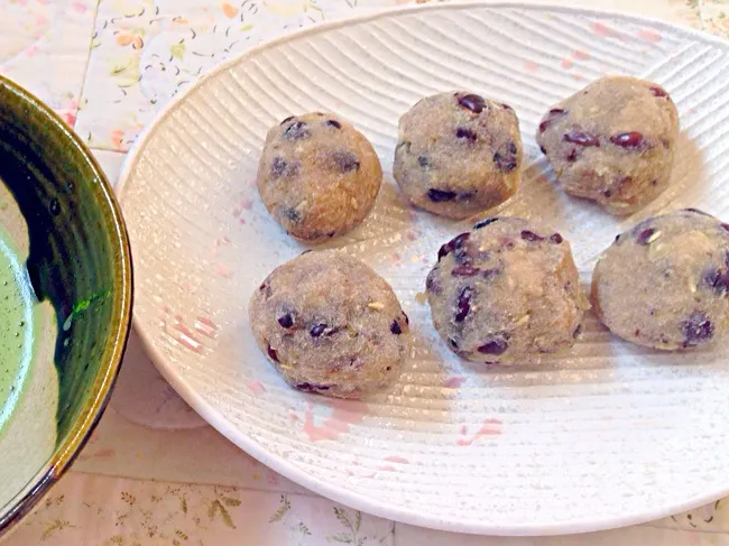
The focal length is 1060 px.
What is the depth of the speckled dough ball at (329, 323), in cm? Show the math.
Opposite edges: (249, 323), (408, 323)
Real span ≈ 3.6 cm
Apparent span = 408 - 249 = 159 px
Distance from the camera = focal length × real span / apparent span = 1060 × 3.6 / 159 = 24.0 cm
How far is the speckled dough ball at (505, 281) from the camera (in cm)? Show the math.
Opposite edges: (422, 293), (585, 293)
Real span ≈ 3.8 cm
Apparent span = 585 - 422 = 163 px
Distance from the camera = focal length × real span / apparent span = 1060 × 3.8 / 163 = 24.7 cm
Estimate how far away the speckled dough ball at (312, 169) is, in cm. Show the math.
Opposite edges: (319, 112), (319, 242)
Real span ≈ 3.2 cm
Apparent span = 242 - 112 = 130 px
Distance from the camera = focal length × real span / apparent span = 1060 × 3.2 / 130 = 26.1 cm
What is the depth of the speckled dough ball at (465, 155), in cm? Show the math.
Opposite edges: (393, 156), (523, 156)
Real span ≈ 3.2 cm
Apparent span = 523 - 393 = 130 px
Distance from the camera = focal length × real span / apparent span = 1060 × 3.2 / 130 = 26.1 cm
